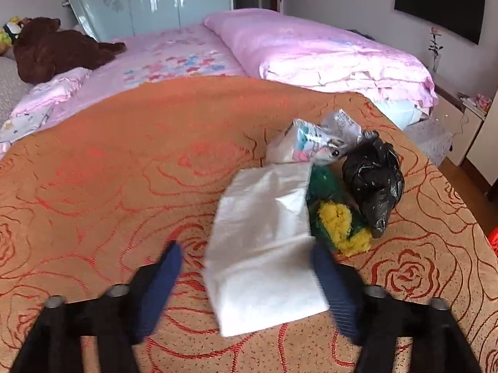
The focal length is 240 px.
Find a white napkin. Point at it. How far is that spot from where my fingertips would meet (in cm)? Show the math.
Where the fingertips would meet: pixel (245, 248), depth: about 13.1 cm
White napkin: pixel (259, 279), depth: about 10.7 cm
Ahead = object depth - fingertip depth = 10.7 - 13.1 = -2.4 cm
Right of the fingertips: about 0.7 cm
Down from the fingertips: about 1.0 cm
Straight-line distance = sqrt(ahead^2 + right^2 + down^2) = sqrt((-2.4)^2 + 0.7^2 + 1.0^2) = 2.7 cm
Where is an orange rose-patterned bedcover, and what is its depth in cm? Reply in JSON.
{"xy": [85, 201], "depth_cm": 17.3}
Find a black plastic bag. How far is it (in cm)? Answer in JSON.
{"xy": [374, 179], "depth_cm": 13.5}
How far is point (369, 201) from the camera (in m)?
0.129
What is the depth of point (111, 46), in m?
1.181
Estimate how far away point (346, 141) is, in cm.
15.9
